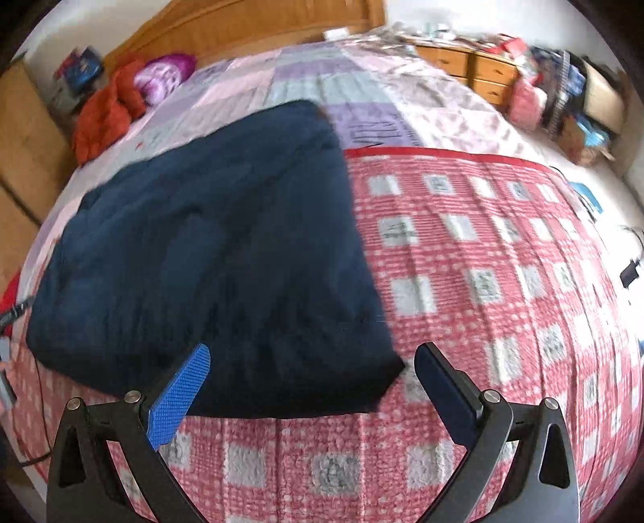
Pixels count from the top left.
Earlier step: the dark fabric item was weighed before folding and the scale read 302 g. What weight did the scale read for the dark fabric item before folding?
302 g

Is the distance from the camera to the red-and-white checked blanket at (502, 257) greater than the distance to the spot at (346, 320)? (Y/N)
Y

distance camera the spot at (242, 360)
A rough figure will do.
I'd estimate 18 cm.

If I'm looking through this camera, how far away is the spot at (363, 395)? A rough figure will do.
Somewhere near 17 cm.

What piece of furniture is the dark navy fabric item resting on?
a bed

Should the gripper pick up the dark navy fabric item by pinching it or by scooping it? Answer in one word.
Pinching

What is the distance between the camera and the spot at (195, 416)? A rough figure will do.
That's 19 cm.

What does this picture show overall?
A robot gripper is positioned over a bed with a folded dark navy fabric item lying on patterned covers, in a cluttered bedroom.

